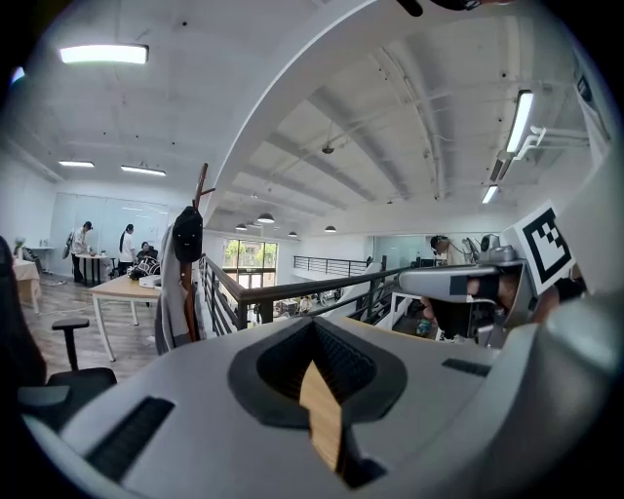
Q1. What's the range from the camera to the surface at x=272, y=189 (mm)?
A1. roughly 4970 millimetres

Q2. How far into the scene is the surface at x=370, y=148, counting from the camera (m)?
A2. roughly 2.737 metres

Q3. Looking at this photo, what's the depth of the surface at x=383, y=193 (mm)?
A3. roughly 5094 millimetres

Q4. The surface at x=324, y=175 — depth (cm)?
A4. roughly 427.8 centimetres

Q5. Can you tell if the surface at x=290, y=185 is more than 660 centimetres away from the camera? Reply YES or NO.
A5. NO

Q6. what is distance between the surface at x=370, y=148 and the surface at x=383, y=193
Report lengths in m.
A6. roughly 2.807 metres

